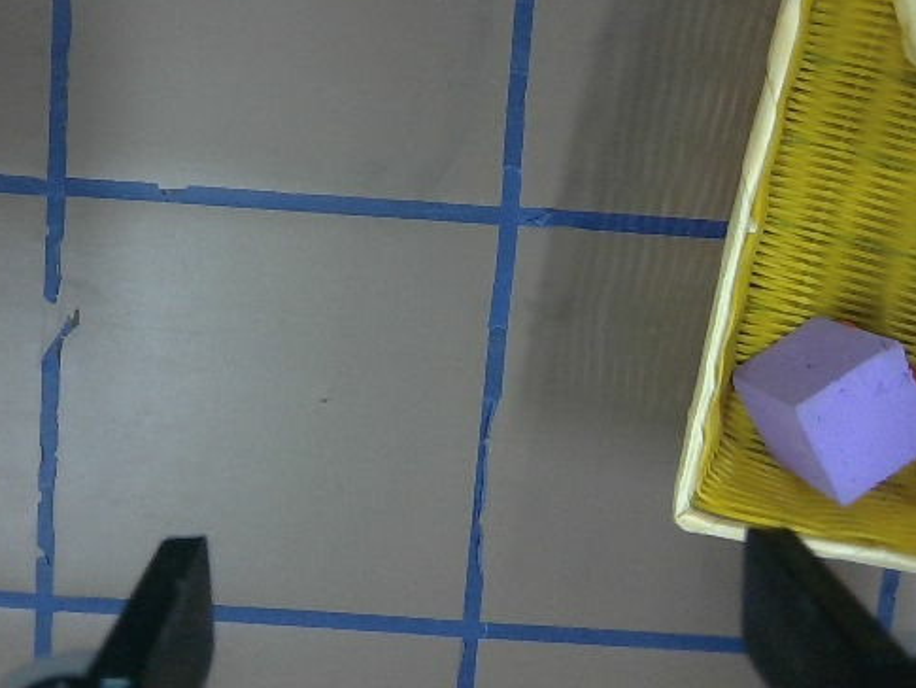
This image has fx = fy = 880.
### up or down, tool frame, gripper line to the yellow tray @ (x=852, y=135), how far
up: 80 millimeters

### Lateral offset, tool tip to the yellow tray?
right: 222 millimeters

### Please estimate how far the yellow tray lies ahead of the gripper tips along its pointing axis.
316 millimeters

